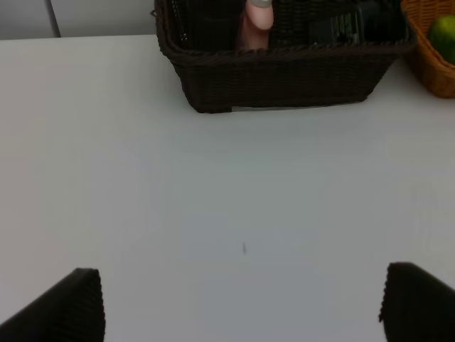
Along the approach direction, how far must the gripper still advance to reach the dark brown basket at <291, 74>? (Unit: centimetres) 39 centimetres.
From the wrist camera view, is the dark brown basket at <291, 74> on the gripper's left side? No.
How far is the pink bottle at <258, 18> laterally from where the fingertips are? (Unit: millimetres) Right: 31 millimetres.
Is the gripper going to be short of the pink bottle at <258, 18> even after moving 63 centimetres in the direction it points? No.
